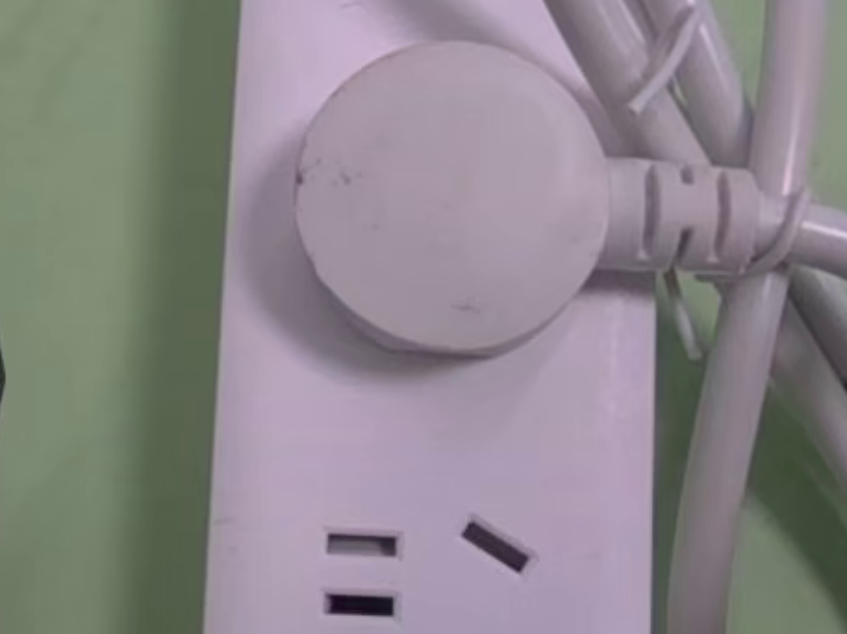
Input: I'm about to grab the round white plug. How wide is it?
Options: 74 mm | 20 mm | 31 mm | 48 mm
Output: 31 mm
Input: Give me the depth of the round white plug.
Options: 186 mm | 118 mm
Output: 118 mm
